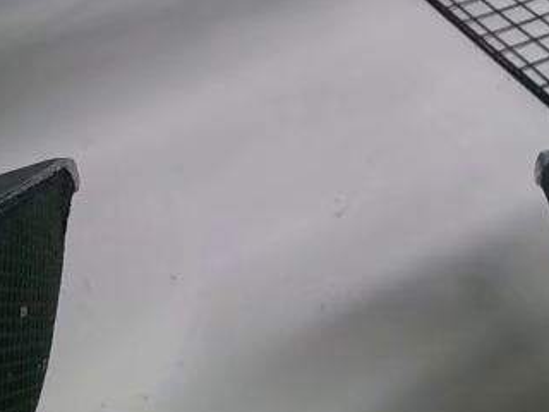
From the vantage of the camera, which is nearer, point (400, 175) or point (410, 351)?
point (410, 351)

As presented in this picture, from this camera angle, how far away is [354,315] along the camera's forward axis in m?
0.203

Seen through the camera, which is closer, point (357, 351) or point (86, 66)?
point (357, 351)

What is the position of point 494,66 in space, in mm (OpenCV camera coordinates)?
(89, -56, 270)

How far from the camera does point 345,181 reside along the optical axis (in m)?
0.239

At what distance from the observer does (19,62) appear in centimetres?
30.8

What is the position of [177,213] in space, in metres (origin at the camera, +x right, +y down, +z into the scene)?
(-0.034, 0.002, 0.237)

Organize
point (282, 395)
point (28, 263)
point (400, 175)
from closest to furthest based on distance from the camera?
1. point (28, 263)
2. point (282, 395)
3. point (400, 175)

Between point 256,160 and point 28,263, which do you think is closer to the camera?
point 28,263

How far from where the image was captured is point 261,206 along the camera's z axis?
23.5cm

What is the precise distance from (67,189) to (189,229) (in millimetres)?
134

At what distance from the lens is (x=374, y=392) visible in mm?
186

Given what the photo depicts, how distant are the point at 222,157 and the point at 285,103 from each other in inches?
1.41

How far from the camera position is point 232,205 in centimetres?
23.7

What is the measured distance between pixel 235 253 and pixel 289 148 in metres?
0.050

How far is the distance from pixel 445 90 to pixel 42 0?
0.696ft

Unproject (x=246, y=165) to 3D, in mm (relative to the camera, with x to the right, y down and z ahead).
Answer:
(-10, -15, 249)

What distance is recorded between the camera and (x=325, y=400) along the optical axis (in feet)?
0.612

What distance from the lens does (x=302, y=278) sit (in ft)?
0.701

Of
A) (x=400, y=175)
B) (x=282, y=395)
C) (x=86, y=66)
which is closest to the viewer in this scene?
(x=282, y=395)

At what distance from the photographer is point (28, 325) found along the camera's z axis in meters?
0.082

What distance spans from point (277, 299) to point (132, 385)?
1.90 inches
